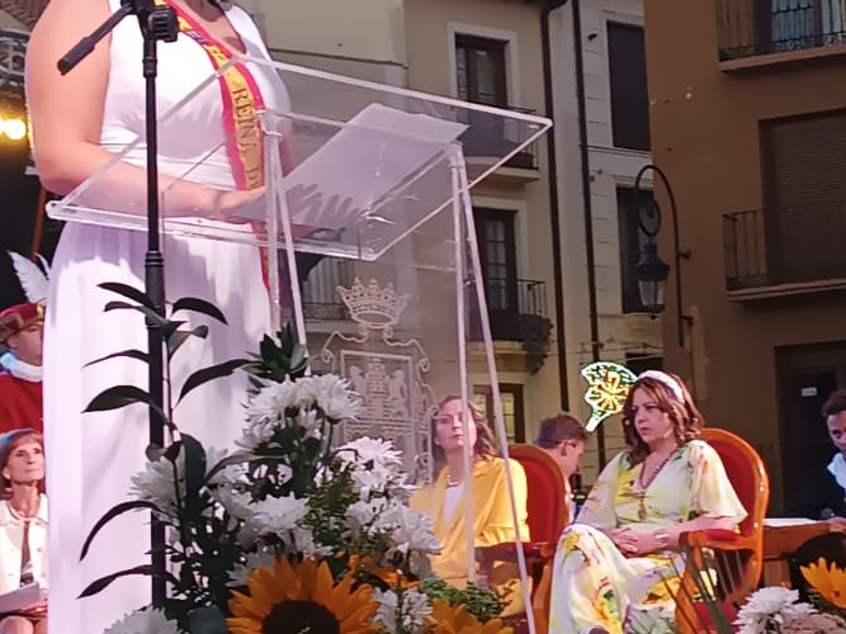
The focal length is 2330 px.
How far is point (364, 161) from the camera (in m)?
3.502
